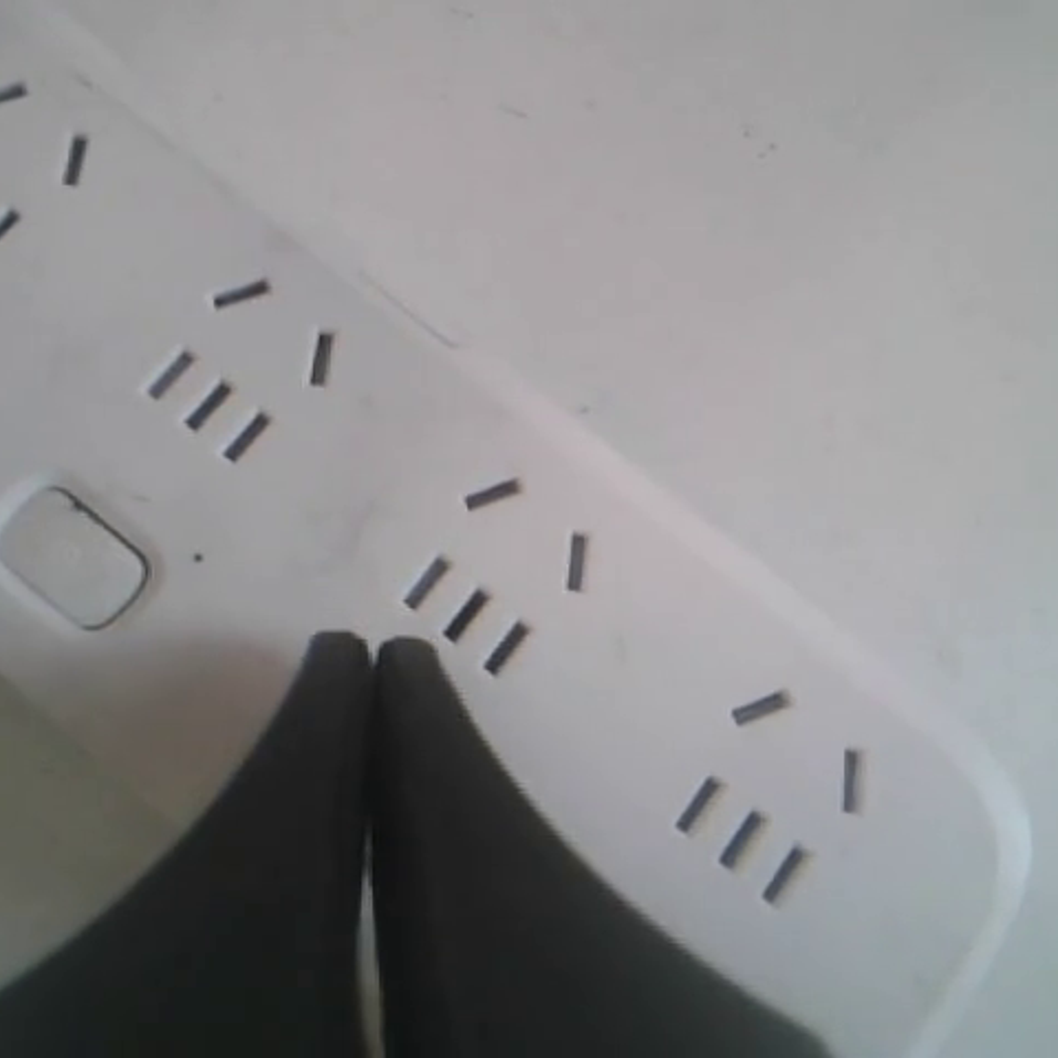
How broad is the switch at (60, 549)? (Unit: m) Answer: 0.011 m
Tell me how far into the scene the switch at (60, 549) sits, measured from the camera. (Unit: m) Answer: 0.124 m
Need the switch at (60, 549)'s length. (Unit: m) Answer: 0.017 m
